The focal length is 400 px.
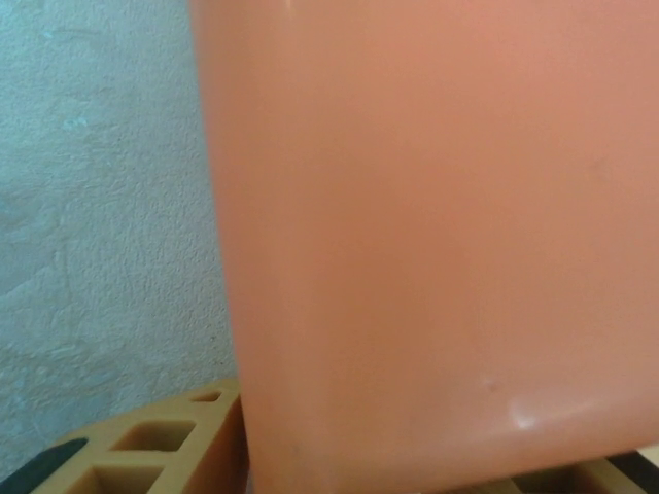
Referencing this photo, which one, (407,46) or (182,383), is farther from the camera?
(182,383)

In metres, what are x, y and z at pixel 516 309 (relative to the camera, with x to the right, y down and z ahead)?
(0.028, 0.009, 0.058)

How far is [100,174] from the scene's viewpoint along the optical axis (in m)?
0.102

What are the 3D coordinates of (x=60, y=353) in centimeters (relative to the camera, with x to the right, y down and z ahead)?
(-6.4, 2.6, 9.5)

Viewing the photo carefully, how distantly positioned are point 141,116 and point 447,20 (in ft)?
0.264

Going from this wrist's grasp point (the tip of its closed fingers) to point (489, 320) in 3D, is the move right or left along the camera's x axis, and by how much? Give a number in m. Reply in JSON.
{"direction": "right", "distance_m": 0.023}

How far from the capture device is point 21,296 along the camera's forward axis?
0.095 m

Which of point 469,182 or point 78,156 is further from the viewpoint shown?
point 78,156

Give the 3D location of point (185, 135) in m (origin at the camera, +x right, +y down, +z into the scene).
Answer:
(-0.038, -0.030, 0.108)

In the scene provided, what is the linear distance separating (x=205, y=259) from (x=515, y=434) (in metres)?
0.080

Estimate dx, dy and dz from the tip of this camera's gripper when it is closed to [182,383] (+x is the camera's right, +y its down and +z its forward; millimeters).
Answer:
(-37, 1, 7)

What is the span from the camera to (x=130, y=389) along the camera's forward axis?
98 millimetres

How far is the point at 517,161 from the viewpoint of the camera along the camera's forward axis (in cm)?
6.2

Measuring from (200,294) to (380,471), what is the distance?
0.066m

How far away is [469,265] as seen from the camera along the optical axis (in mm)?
60

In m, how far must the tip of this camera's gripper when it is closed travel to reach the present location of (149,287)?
0.052

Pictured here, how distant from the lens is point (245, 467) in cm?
8.1

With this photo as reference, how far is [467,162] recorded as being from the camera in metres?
0.062

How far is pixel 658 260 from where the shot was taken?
0.198 feet

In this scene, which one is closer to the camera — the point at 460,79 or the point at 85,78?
the point at 460,79

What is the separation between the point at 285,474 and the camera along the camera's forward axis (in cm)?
6.0

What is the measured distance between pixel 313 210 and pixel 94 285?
7.0cm

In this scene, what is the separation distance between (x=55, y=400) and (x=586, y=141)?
0.122 metres
